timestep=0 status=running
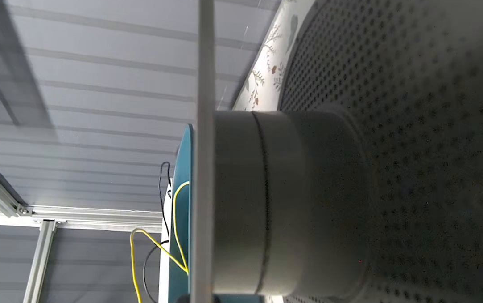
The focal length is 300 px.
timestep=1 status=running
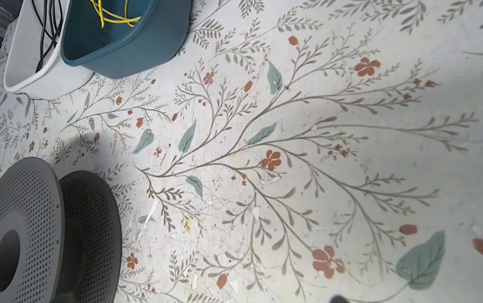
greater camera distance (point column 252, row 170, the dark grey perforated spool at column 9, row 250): dark grey perforated spool at column 9, row 250
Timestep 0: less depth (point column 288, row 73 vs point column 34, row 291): point column 288, row 73
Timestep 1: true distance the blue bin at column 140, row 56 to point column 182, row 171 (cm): 12
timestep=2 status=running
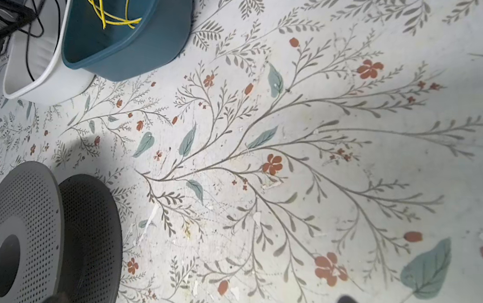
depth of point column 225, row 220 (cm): 24
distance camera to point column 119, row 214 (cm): 30
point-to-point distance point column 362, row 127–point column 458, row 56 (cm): 6
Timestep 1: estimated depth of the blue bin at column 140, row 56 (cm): 30
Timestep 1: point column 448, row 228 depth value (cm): 18
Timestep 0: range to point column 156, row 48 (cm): 36
